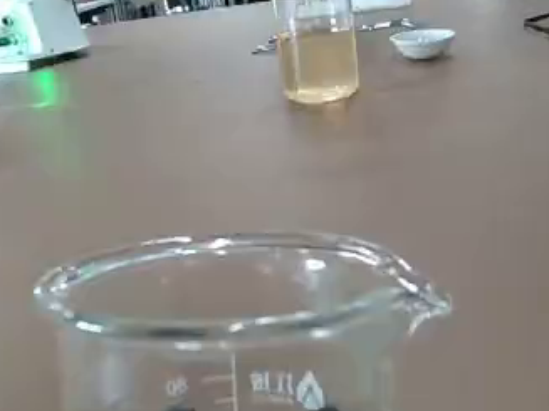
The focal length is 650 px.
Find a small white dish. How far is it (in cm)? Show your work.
Location: (420, 44)
Opposite edges: (393, 44), (450, 44)
Apparent span = 450 - 393 = 57 px
Physical span: about 5.9 cm
Distance = focal length * physical span / apparent span = 650 * 5.9 / 57 = 67.3 cm
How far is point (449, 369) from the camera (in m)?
0.208
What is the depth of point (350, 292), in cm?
14.2
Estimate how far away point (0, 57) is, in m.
1.006
